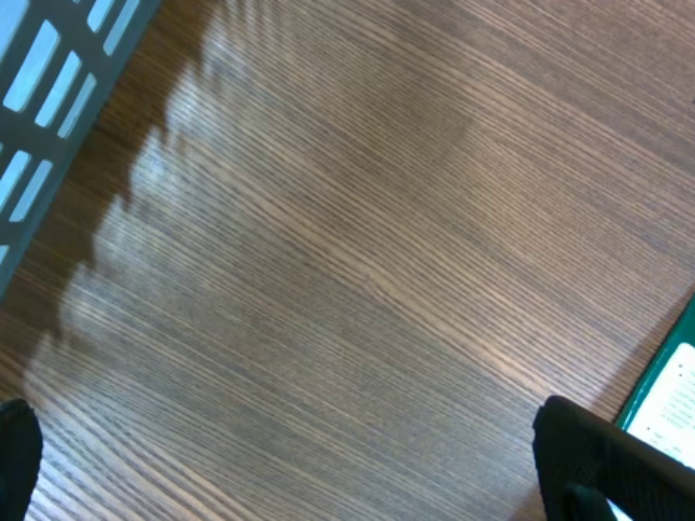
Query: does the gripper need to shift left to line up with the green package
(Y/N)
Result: N.
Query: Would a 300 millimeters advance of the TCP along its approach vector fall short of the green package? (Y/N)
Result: N.
